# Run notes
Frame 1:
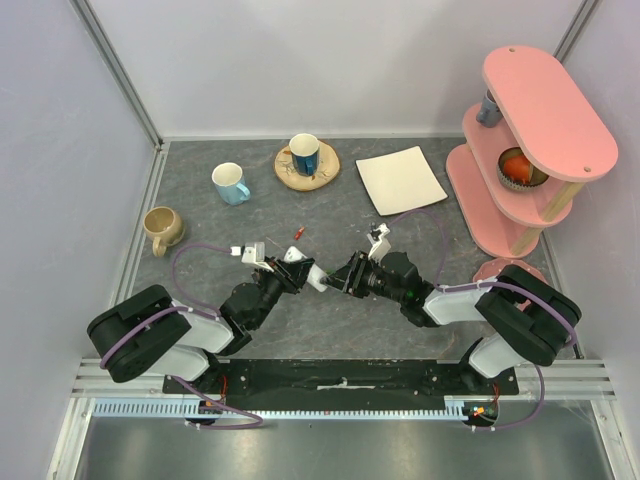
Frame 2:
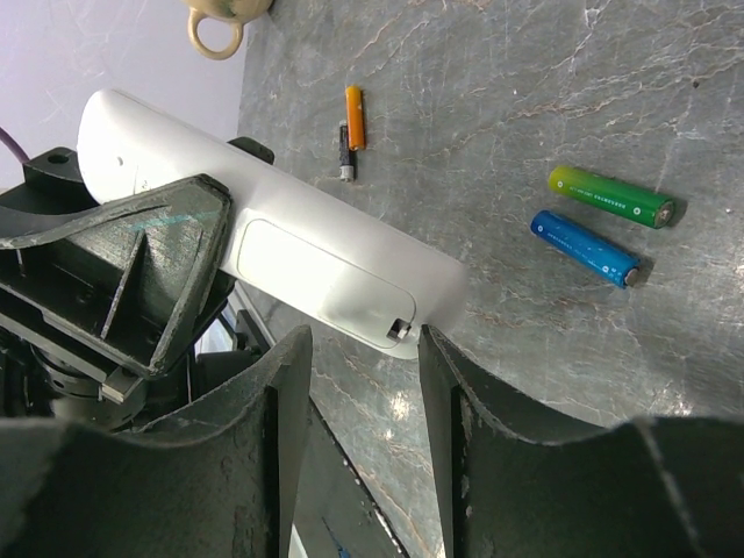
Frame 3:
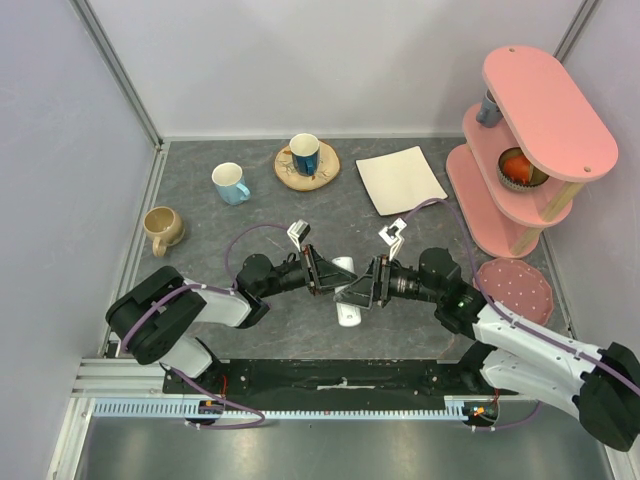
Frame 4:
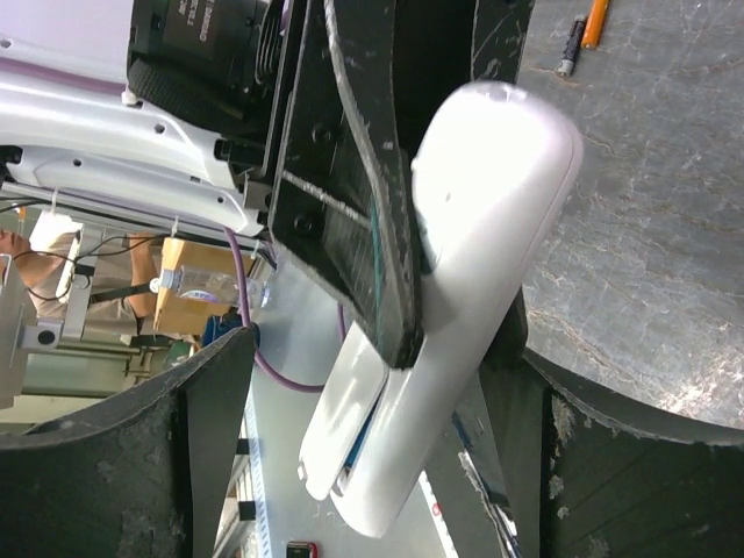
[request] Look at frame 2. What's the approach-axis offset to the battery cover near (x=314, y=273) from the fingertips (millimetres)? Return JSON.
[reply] {"value_mm": 13}
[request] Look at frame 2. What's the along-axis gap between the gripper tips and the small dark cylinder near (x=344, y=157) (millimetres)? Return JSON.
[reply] {"value_mm": 183}
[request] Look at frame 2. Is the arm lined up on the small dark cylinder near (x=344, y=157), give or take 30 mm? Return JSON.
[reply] {"value": false}
